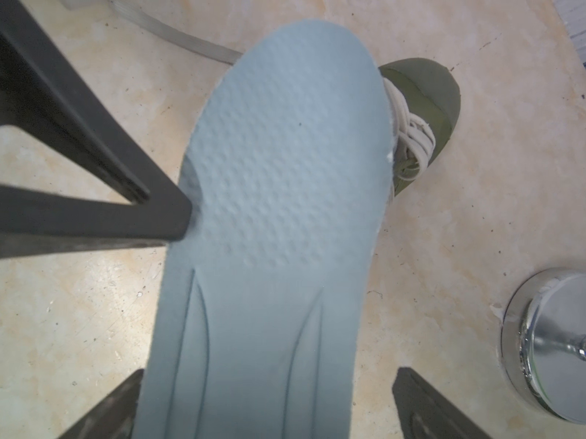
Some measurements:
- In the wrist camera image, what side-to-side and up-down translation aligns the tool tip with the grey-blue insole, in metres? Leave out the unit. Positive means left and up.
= [-0.002, +0.066]
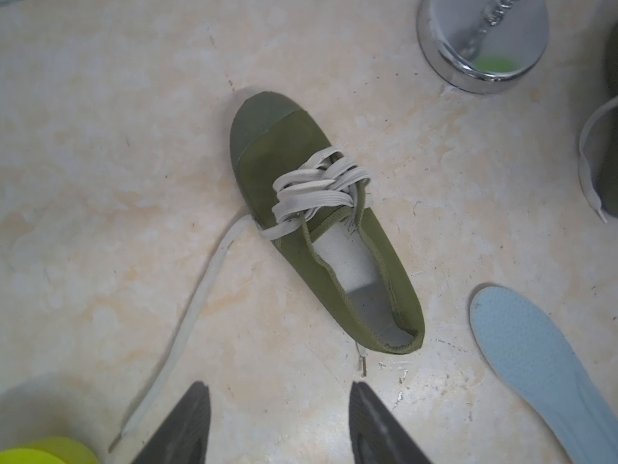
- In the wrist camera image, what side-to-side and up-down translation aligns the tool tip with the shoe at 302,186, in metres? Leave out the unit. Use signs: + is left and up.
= [-0.024, +0.026]
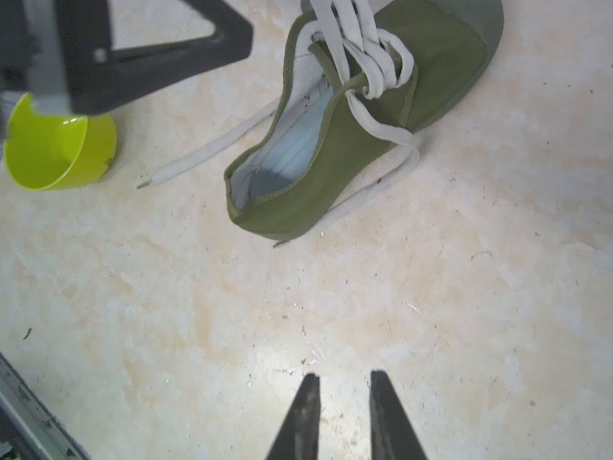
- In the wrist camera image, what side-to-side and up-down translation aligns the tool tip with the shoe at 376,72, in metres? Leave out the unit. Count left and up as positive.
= [-0.017, +0.070]
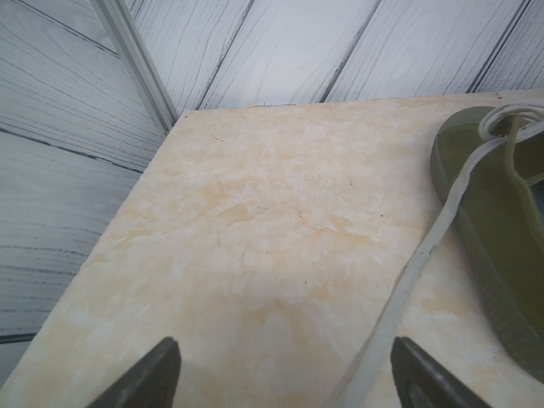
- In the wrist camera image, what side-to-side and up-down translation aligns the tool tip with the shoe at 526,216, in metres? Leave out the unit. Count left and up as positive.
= [-0.160, +0.021]
